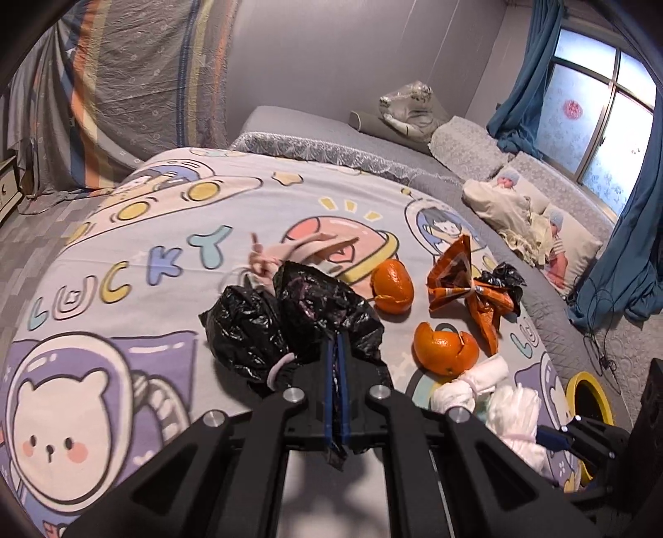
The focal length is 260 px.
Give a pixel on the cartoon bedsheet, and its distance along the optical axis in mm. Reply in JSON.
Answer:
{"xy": [137, 248], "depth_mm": 215}

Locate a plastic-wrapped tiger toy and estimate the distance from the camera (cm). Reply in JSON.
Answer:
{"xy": [408, 110], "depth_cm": 167.7}

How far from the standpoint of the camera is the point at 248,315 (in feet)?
0.43

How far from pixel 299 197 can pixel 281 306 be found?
0.28 m

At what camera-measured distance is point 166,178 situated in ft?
1.06

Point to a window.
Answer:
(597,124)

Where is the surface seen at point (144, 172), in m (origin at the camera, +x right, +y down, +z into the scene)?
(-0.334, -0.195, 0.330)

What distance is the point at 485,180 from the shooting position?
56.21 inches

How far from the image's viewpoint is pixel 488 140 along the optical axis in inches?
57.37

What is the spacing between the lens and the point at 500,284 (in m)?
0.31

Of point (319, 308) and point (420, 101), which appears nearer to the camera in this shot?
point (319, 308)

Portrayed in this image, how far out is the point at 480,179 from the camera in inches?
57.83

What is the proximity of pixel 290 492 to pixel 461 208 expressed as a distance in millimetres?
1219

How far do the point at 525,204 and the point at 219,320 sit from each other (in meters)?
1.34

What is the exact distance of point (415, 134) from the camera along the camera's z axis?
1.78m

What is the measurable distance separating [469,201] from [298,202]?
3.453 feet

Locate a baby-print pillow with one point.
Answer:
(568,244)

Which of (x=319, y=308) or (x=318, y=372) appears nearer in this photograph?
(x=318, y=372)

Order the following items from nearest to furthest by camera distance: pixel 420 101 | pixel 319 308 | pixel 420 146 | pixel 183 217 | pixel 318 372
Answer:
pixel 318 372
pixel 319 308
pixel 183 217
pixel 420 101
pixel 420 146

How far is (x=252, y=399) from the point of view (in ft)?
0.52

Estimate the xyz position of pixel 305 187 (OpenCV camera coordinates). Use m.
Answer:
(-0.044, -0.155, 0.396)
